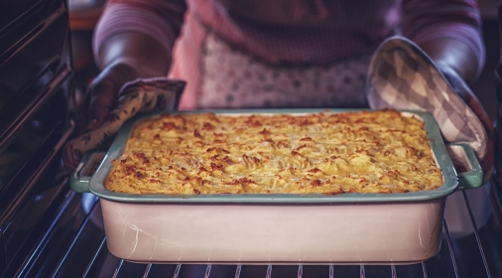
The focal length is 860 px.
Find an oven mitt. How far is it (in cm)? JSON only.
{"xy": [430, 95], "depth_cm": 94.1}
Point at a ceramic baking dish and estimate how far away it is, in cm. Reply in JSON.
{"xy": [276, 216], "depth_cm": 75.7}
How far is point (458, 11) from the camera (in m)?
1.192
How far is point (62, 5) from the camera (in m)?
0.864
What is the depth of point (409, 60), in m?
0.971
